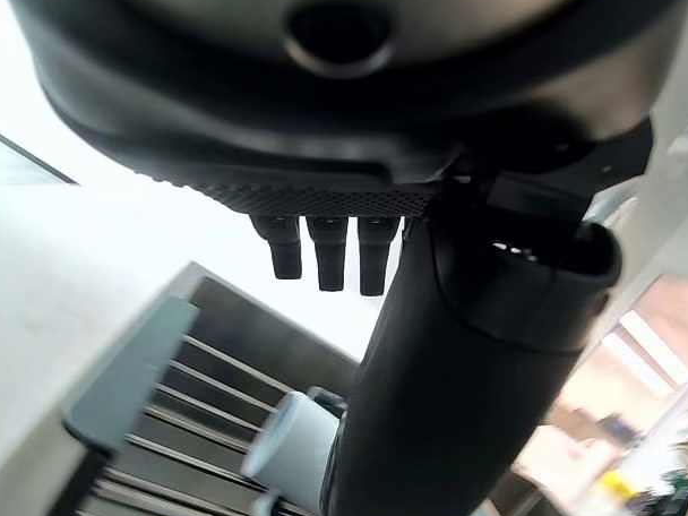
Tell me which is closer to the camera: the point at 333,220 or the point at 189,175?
the point at 189,175

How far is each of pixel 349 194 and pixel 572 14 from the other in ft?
0.16

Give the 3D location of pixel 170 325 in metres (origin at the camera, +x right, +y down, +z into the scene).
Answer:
(-0.141, 0.055, 0.288)

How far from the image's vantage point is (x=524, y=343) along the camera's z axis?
2.41 inches

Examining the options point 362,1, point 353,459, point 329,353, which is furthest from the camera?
point 329,353

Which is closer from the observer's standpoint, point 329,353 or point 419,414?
point 419,414

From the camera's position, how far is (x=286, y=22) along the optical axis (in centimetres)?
4.1

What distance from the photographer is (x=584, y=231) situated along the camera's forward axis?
0.209 feet

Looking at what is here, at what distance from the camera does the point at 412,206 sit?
0.08 meters

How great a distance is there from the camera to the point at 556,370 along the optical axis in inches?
2.51

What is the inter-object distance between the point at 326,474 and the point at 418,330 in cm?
7.3

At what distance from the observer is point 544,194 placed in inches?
2.30

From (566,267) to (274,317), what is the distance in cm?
44.8

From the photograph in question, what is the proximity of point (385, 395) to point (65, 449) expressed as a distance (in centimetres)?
18.2

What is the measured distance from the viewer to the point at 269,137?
53mm

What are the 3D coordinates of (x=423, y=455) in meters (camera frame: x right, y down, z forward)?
(0.019, 0.047, 0.078)

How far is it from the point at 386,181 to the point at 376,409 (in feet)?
0.18

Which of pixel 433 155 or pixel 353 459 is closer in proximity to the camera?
pixel 433 155

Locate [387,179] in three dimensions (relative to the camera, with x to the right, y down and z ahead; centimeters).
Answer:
(0.8, -1.4, 6.2)

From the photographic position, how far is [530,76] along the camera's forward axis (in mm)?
43

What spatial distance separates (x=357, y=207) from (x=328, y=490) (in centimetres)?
8.7

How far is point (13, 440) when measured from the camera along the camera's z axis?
0.16 meters

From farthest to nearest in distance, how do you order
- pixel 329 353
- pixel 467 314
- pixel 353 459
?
pixel 329 353, pixel 353 459, pixel 467 314
